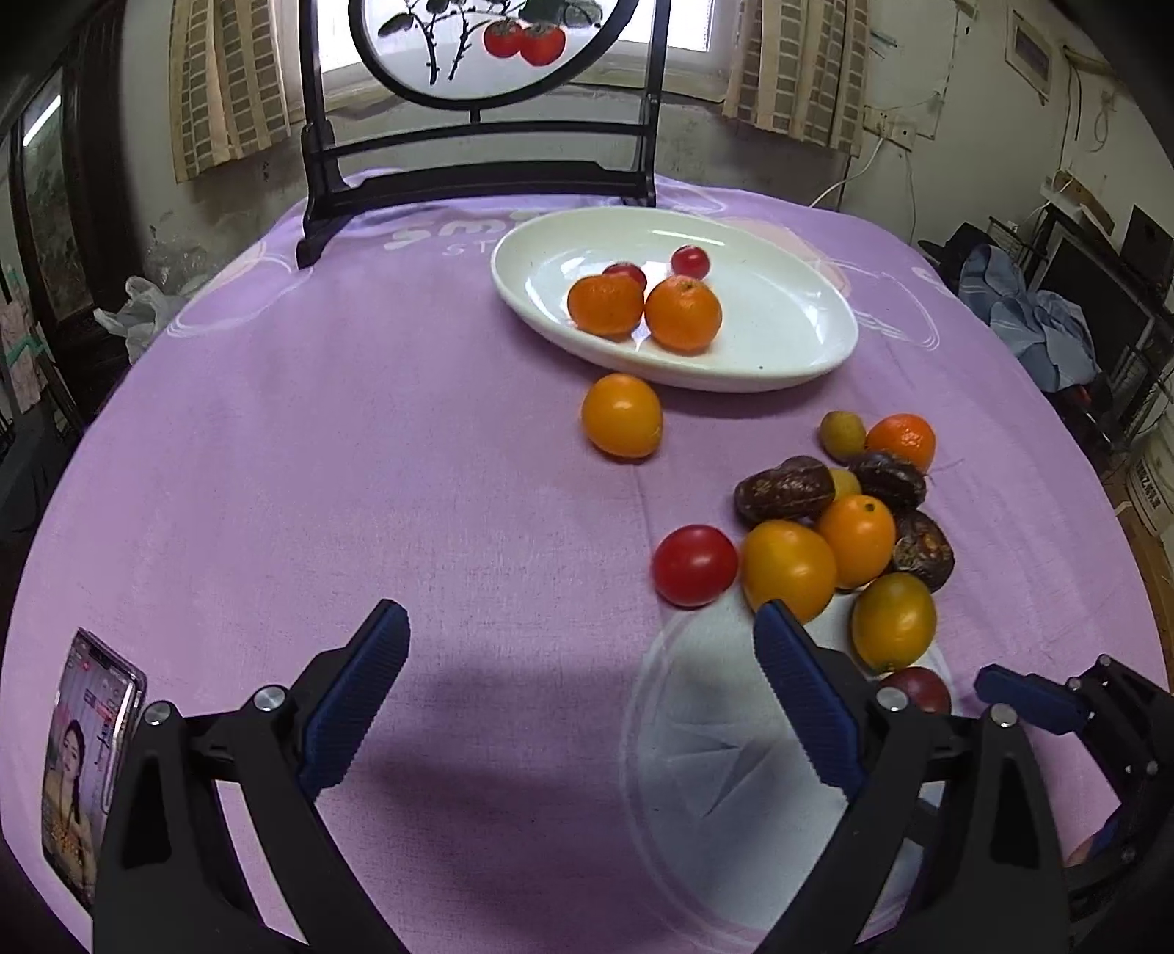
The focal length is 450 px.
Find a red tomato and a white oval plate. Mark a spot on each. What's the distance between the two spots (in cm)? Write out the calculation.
Red tomato: pixel (695, 566), depth ≈ 15.2 cm
White oval plate: pixel (793, 346), depth ≈ 27.0 cm
Difference in the image plane ≈ 15.9 cm
Depth difference = 27.0 − 15.2 = 11.8 cm
Distance = √(difference in the image plane² + depth difference²) = √(15.9² + 11.8²) = 19.8 cm
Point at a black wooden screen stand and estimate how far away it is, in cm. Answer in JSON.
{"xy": [477, 183], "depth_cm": 37.9}
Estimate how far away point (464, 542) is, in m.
0.176
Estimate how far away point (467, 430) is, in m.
0.213
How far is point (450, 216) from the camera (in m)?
0.391
